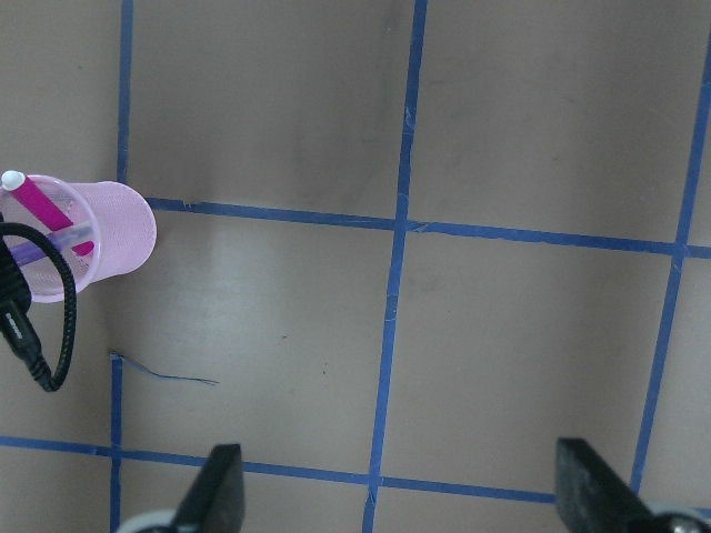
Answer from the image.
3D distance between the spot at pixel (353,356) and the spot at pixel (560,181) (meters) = 0.234
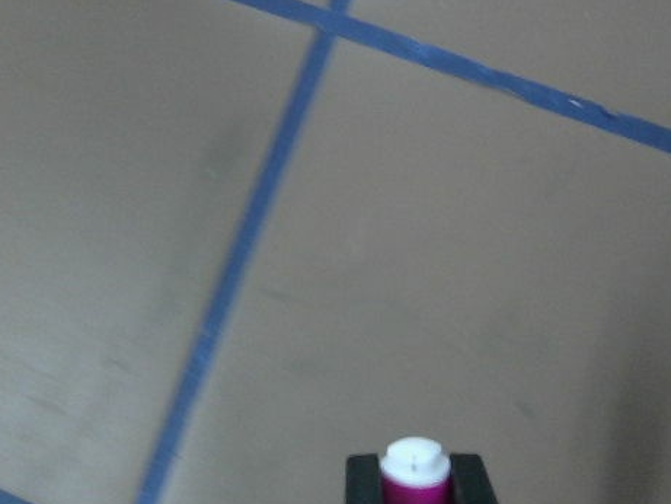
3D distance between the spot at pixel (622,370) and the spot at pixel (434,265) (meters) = 0.085
